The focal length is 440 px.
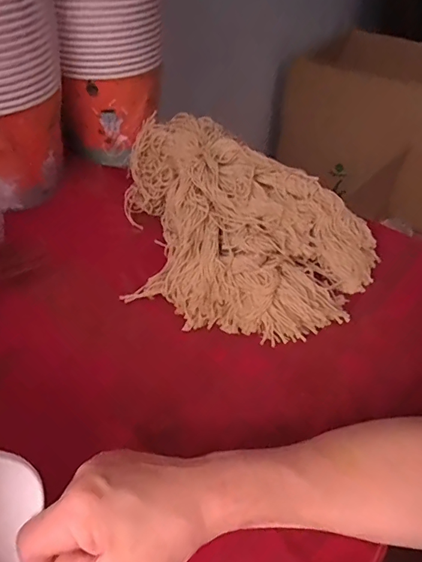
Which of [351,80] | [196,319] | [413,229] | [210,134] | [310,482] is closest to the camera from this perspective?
[310,482]

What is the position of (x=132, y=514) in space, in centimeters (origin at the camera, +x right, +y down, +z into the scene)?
(-4.3, 12.8, 24.0)

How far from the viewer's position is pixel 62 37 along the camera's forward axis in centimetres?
51.4

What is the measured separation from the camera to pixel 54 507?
0.250m

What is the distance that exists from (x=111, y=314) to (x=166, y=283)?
2.52 inches

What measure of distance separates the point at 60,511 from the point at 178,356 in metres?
0.188

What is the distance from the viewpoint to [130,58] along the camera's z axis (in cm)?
55.5

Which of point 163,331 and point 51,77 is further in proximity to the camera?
point 51,77

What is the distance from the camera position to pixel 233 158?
1.695ft

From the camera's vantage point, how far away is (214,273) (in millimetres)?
447

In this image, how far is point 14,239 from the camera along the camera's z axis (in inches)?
20.57

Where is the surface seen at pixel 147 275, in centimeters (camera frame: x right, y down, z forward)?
(-7.0, -0.6, 48.2)

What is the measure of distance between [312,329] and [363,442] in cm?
15.0

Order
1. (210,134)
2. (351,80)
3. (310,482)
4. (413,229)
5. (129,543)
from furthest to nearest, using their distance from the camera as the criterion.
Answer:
(351,80) > (413,229) > (210,134) > (310,482) > (129,543)

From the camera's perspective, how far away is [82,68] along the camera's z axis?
547 millimetres

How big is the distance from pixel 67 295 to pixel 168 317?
0.111 m

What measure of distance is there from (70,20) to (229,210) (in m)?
0.286

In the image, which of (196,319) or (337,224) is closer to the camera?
(196,319)

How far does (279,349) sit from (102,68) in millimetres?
414

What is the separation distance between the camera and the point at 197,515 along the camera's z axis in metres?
0.252

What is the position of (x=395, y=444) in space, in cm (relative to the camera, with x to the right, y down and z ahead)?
(12.3, 10.9, 29.3)

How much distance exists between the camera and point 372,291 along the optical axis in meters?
0.485

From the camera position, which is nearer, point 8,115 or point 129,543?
point 129,543
